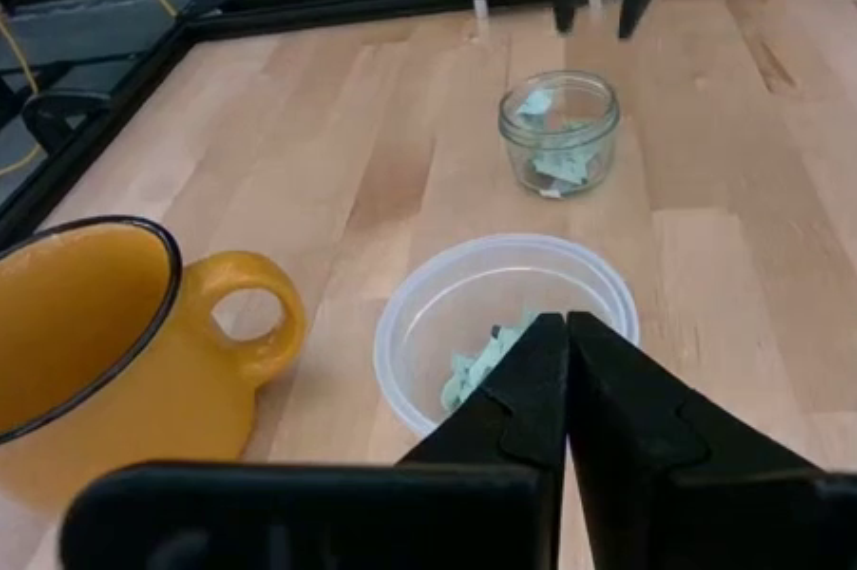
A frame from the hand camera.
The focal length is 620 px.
width of the small jar, in m? A rough figure will do. Leave out the unit.
0.07

Which sits further from the lens, the amber mug or the small jar?
small jar

